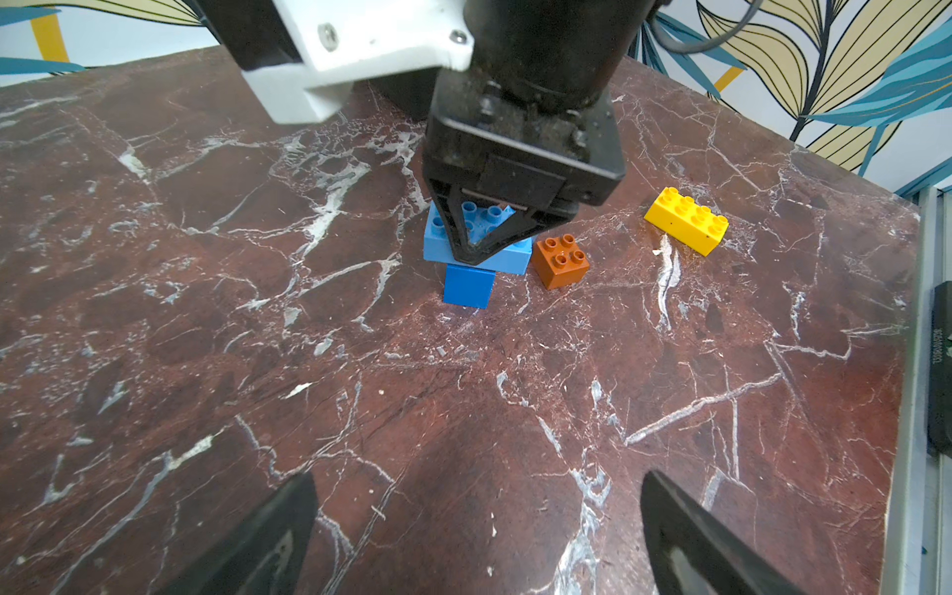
Is the pointing axis of your fingers within 3.3 centimeters of the orange brick at (560, 263)?
A) Yes
B) No
Answer: B) No
I need the distance from the fingertips to the square blue brick at (467, 290).
A) 60.4 centimeters
B) 14.3 centimeters
C) 29.4 centimeters
Answer: B) 14.3 centimeters
Would the gripper still be short of the orange brick at (560, 263) after advancing 9.5 centimeters in the direction it points?
A) Yes
B) No
Answer: A) Yes
